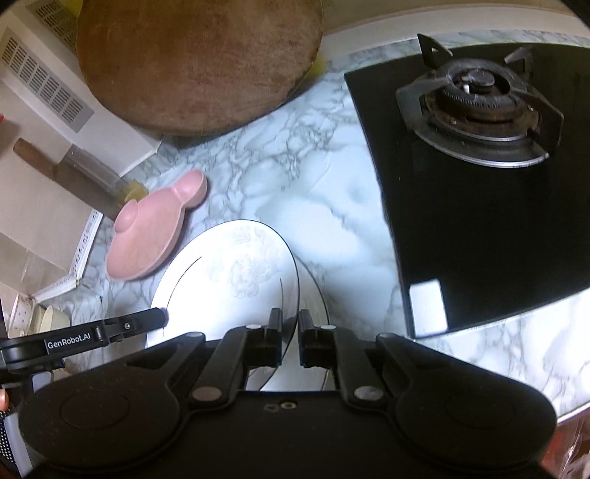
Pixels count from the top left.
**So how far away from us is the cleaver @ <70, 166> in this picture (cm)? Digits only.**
38.5

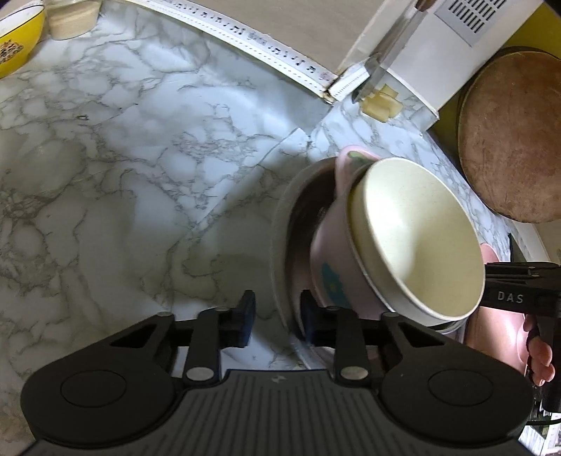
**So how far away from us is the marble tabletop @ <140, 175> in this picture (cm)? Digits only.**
18.3

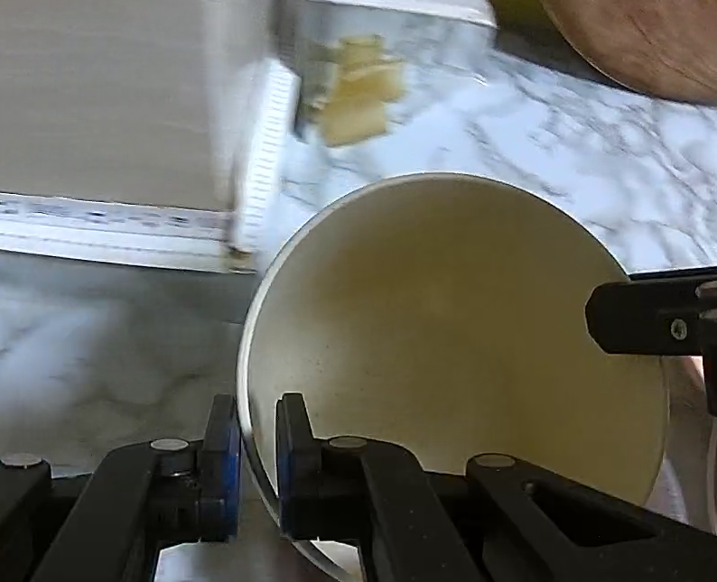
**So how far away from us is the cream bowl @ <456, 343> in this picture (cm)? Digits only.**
20.1

